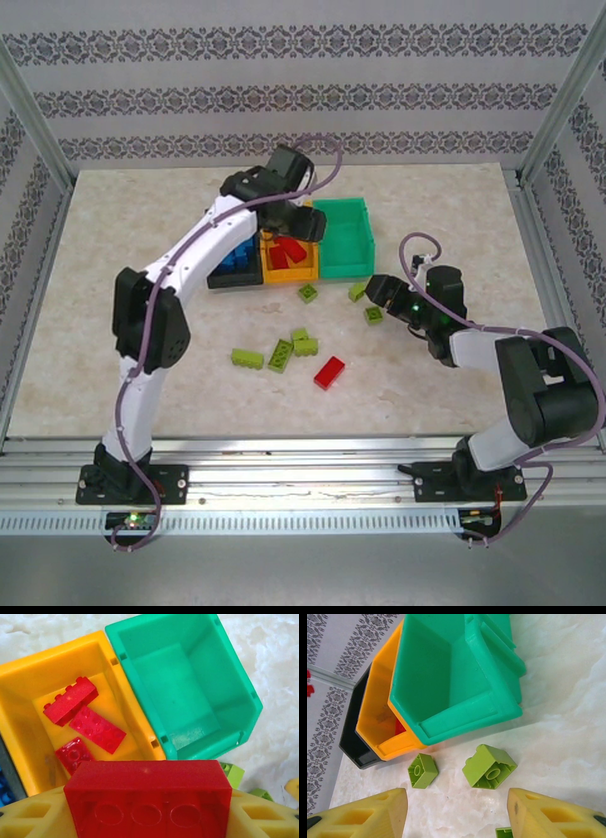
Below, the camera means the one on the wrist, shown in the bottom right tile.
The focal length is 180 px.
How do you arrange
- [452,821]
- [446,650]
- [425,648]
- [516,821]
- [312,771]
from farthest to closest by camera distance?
1. [312,771]
2. [446,650]
3. [425,648]
4. [452,821]
5. [516,821]

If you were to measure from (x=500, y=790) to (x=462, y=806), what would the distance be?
0.05 meters

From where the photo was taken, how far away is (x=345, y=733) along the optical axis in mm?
370

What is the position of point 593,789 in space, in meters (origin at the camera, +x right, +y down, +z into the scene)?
(0.086, 0.039, 0.114)

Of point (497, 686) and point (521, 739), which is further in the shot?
point (521, 739)

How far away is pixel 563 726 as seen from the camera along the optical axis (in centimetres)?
13.7

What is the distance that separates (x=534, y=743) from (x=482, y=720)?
0.05m

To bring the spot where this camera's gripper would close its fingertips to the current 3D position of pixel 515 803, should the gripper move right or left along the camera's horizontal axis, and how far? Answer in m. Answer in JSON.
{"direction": "right", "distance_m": 0.026}

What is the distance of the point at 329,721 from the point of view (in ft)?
2.37

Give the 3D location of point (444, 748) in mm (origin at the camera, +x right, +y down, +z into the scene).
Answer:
(-15, 27, 238)

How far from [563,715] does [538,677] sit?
0.04m

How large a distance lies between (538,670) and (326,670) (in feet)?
2.70

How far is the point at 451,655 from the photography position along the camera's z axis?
0.27 metres

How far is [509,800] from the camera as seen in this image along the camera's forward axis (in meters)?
0.09

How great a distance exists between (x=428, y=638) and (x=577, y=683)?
0.630 ft

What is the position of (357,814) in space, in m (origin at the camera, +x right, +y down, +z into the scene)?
(-0.038, 0.033, 0.070)

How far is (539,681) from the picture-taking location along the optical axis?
0.16 m

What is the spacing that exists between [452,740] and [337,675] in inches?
29.17

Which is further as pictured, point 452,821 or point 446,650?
point 446,650

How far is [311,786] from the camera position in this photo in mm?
642

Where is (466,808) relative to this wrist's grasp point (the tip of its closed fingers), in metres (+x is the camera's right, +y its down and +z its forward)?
(0.009, 0.046, 0.092)

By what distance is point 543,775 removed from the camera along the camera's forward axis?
0.454 ft

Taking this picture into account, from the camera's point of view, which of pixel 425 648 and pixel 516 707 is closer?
pixel 516 707

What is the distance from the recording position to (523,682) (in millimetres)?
175

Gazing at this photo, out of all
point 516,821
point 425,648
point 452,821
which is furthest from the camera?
point 425,648

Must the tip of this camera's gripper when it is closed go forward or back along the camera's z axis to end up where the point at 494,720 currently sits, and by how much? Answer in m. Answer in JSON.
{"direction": "forward", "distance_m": 0.057}

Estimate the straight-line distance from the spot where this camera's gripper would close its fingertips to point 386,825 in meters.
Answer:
0.04
